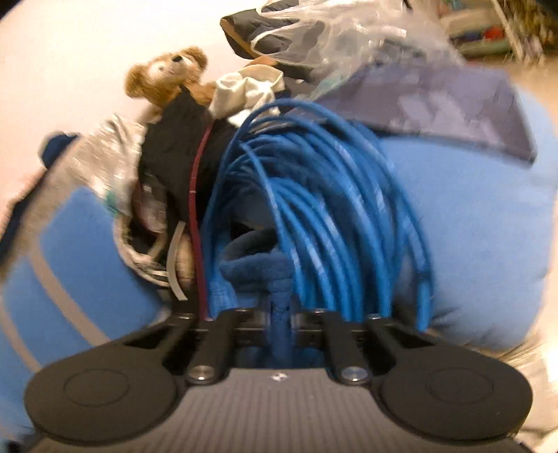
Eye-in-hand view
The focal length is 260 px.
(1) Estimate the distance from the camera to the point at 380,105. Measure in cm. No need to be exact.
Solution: ~21 centimetres
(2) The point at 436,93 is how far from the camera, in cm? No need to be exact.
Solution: ~19 centimetres
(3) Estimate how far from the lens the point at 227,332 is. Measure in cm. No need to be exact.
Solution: ~8 centimetres
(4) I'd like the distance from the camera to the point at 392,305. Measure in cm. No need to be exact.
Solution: ~15 centimetres
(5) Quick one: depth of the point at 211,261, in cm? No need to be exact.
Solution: ~31 centimetres
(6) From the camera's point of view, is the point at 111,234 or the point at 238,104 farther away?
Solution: the point at 111,234
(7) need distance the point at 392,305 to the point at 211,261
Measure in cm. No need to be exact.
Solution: ~22 centimetres
